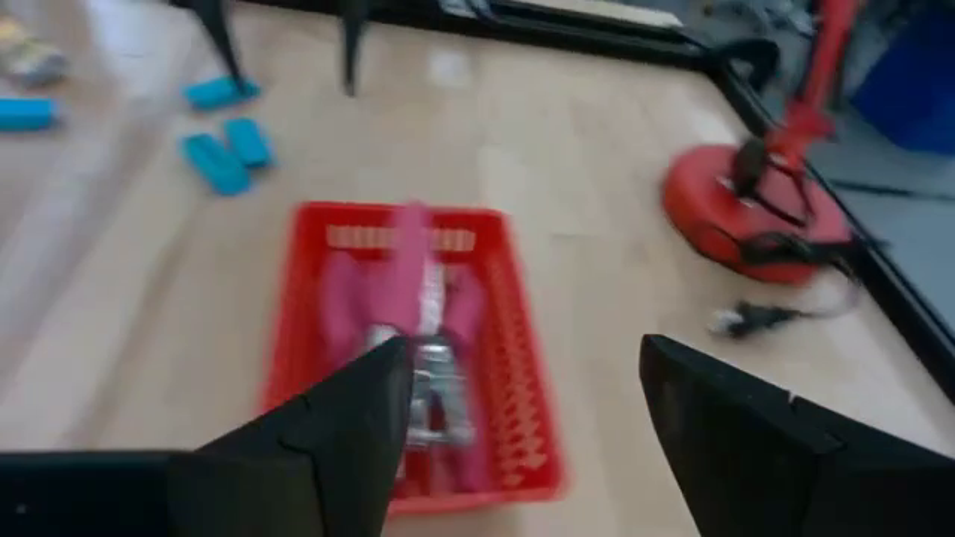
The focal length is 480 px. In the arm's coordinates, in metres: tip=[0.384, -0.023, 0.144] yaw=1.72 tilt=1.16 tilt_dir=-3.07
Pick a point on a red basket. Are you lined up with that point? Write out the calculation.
Red basket: pixel (336, 225)
Going straight down, the gripper lands at: (468, 494)
Error right in the picture ≈ -0.073 m
Error up in the picture ≈ 0.129 m
Picture right, in the arm's axes = (cos(yaw), sin(yaw)) = (cos(1.72), sin(1.72)) = (-0.149, 0.989)
Picture up, in the arm's axes = (-sin(yaw), cos(yaw)) = (-0.989, -0.149)
Move = error right × picture right + error up × picture up = -0.073 × (-0.149, 0.989) + 0.129 × (-0.989, -0.149) = (-0.117, -0.091) m
New position = tip + move = (0.384, -0.023) + (-0.117, -0.091) = (0.267, -0.114) m
Length of the move = √((-0.117)² + (-0.091)²) = 0.148 m
Lined up (within 0.02 m)? 0.148 ≥ 0.02, so no
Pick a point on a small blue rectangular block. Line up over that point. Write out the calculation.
Small blue rectangular block: pixel (249, 148)
Going straight down, the gripper lands at: (468, 494)
Error right in the picture ≈ -0.155 m
Error up in the picture ≈ 0.235 m
Picture right, in the arm's axes = (cos(yaw), sin(yaw)) = (cos(1.72), sin(1.72)) = (-0.149, 0.989)
Picture up, in the arm's axes = (-sin(yaw), cos(yaw)) = (-0.989, -0.149)
Move = error right × picture right + error up × picture up = -0.155 × (-0.149, 0.989) + 0.235 × (-0.989, -0.149) = (-0.209, -0.188) m
New position = tip + move = (0.384, -0.023) + (-0.209, -0.188) = (0.175, -0.211) m
Length of the move = √((-0.209)² + (-0.188)²) = 0.281 m
Lined up already (within 0.02 m)? 0.281 ≥ 0.02, so no
